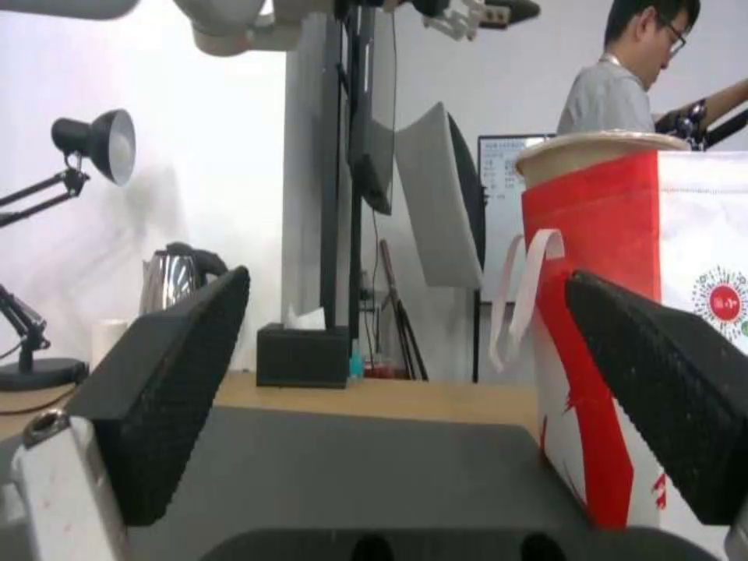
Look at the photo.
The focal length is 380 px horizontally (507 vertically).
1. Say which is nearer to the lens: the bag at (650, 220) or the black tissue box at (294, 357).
bag
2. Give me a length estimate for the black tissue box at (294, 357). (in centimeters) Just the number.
20.2
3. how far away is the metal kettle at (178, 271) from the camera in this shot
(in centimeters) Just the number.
85.6
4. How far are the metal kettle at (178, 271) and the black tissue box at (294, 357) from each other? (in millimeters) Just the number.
302
